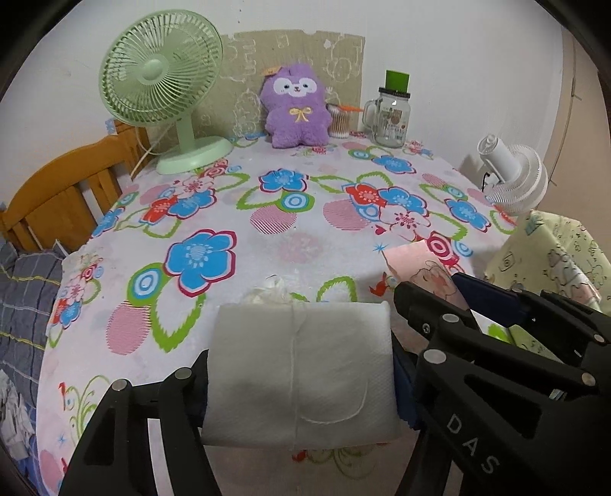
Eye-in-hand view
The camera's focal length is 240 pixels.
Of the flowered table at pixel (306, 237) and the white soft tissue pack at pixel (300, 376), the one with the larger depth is the flowered table.
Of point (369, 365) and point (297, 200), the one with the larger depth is point (297, 200).
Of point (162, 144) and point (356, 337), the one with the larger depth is point (162, 144).
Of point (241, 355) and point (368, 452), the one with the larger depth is point (368, 452).
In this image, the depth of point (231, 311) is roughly 0.09 metres.
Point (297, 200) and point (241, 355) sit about 0.24 metres from each other.
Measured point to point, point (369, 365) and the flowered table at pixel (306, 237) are 0.18 metres apart.
